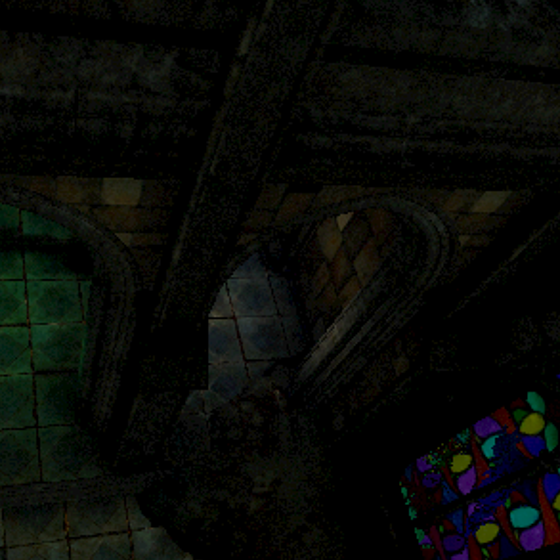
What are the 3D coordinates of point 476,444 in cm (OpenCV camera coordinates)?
(323, 281, 1043)

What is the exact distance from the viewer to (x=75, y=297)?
9.09m

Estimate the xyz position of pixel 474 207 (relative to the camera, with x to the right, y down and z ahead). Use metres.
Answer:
(1.63, -0.56, 5.76)

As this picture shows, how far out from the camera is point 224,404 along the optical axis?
29.2 feet

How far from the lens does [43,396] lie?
314 inches

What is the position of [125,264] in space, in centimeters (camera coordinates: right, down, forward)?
(-133, -11, 514)

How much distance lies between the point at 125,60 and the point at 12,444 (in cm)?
576

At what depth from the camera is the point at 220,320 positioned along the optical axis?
9781 mm

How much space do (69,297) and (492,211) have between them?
601 cm

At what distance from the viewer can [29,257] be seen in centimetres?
924

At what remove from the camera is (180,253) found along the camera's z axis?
15.3 feet

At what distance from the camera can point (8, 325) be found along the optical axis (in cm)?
841

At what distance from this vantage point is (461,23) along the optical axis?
398 centimetres

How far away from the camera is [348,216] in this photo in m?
9.19
